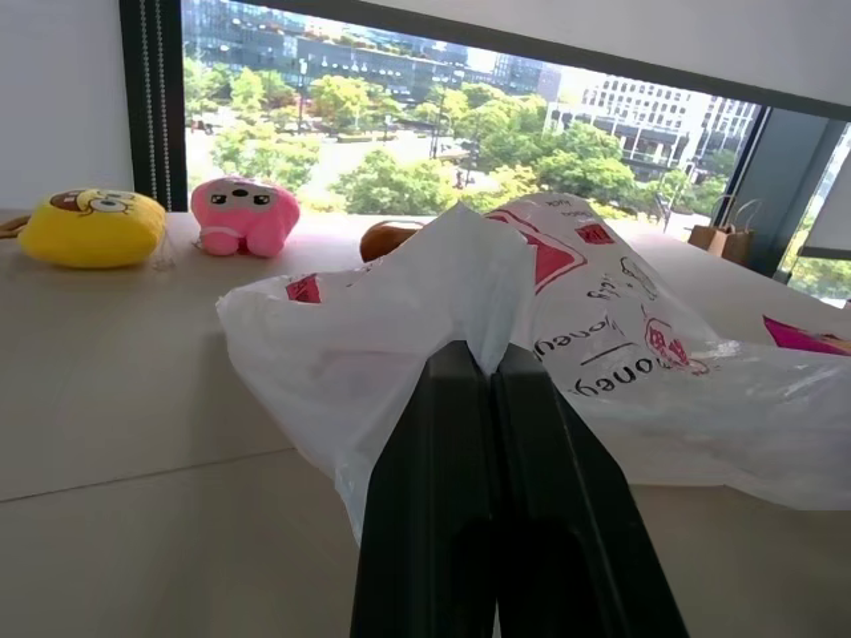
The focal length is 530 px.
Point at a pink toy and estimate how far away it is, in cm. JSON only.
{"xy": [249, 213], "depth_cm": 48.1}
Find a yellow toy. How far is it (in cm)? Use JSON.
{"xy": [77, 229], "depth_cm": 40.7}
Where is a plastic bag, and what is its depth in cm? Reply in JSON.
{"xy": [333, 348], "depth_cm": 13.5}
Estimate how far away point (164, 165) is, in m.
0.732
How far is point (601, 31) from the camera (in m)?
0.851
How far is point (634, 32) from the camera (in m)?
0.877
